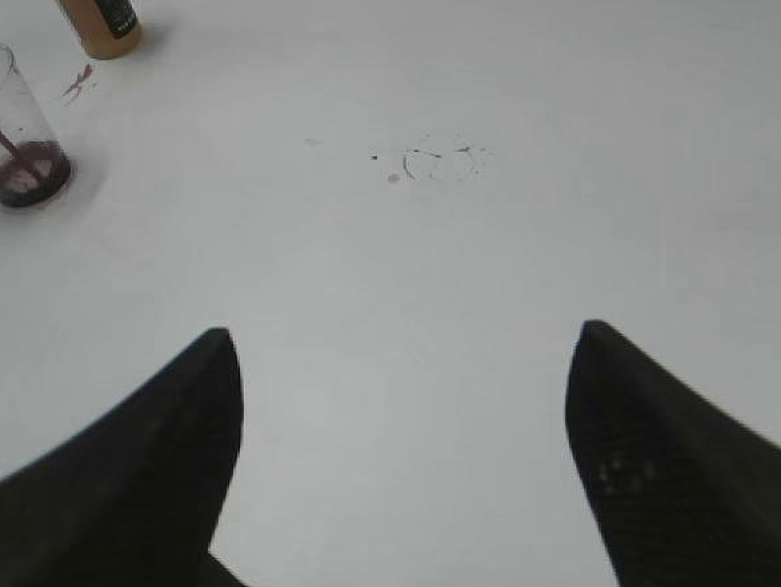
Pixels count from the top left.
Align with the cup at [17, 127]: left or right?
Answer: left
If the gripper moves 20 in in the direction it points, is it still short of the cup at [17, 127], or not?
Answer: No
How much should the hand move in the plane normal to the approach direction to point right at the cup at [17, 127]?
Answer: 9.3 in to the left; 1.2 in down
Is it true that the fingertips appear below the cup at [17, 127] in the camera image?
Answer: Yes
